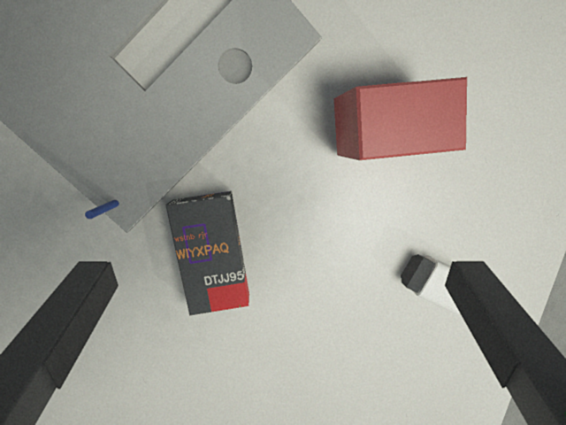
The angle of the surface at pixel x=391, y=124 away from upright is 90°.
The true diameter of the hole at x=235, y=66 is 1.9 centimeters.
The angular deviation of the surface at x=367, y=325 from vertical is 90°.
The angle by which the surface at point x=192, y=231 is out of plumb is 90°.
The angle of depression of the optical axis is 78°.
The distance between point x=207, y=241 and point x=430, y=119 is 13.5 centimeters.
